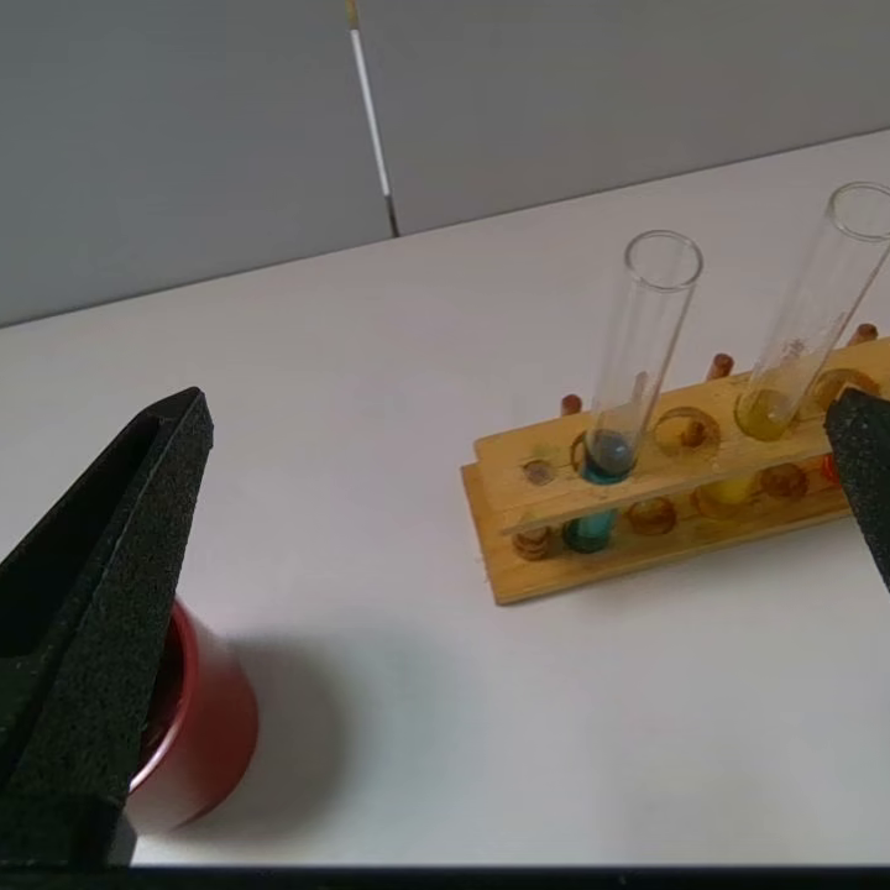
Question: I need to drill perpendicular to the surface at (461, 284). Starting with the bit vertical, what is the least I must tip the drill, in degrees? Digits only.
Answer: 0

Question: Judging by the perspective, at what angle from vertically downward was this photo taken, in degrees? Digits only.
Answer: 30

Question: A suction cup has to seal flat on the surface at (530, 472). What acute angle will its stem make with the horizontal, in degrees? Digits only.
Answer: 87

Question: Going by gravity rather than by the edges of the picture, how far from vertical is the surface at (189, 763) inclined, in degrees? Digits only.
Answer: 3

